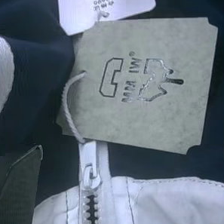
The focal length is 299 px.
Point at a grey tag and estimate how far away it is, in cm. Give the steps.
Position in the image: (141, 86)
Edges: (73, 70), (209, 87)
Apparent size = √((209 - 73)² + (87 - 70)²) = 137 px
True size ≈ 6.3 cm
Distance = focal length × true size / apparent size = 299 × 6.3 / 137 = 13.7 cm
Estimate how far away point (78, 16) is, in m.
0.160
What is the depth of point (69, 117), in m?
0.137
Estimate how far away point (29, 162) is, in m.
0.086
